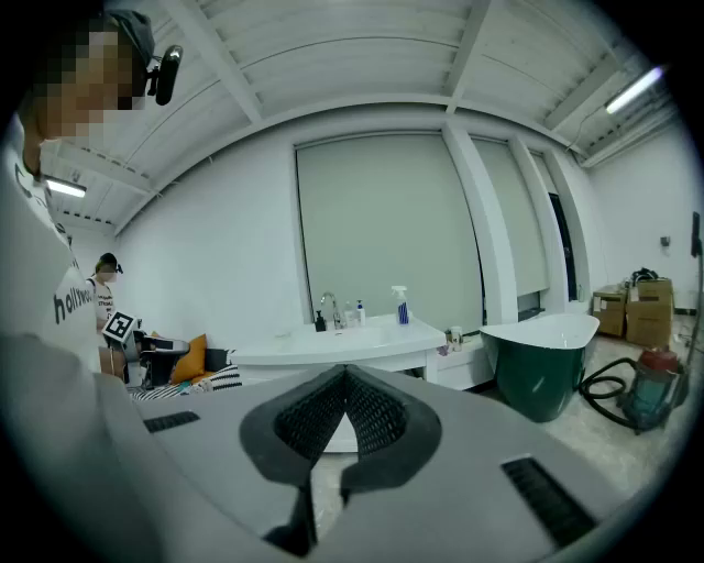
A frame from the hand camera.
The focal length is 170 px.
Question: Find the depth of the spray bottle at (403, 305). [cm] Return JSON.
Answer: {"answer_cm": 96.0}

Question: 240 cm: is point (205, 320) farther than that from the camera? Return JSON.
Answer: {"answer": false}

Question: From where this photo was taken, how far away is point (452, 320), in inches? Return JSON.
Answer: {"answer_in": 51.7}

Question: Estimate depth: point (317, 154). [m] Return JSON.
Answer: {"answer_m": 1.418}

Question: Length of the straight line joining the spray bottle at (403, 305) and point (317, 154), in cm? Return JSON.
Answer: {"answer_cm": 163.5}

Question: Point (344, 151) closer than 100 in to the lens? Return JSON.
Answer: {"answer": true}

